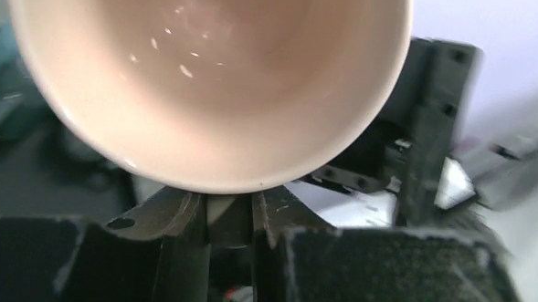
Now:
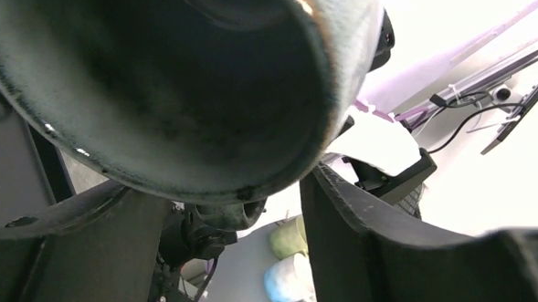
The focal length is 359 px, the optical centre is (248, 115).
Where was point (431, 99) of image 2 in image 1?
[498, 152]
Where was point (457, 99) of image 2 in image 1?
[533, 155]
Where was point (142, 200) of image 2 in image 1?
on the gripper
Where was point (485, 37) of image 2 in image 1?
out of view
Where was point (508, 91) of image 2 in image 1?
out of view
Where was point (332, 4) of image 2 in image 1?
moved
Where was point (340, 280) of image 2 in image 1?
on the gripper
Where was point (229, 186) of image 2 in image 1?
moved
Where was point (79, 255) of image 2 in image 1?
on the gripper
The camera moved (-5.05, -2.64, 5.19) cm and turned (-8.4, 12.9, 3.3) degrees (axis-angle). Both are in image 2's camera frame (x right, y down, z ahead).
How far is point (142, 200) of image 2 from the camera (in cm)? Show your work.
In image 1: it moves with the camera, so can't triangulate
Estimated depth ~ 11.0 cm
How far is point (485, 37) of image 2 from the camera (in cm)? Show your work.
In image 1: out of view, so can't triangulate
Estimated depth ~ 77.2 cm
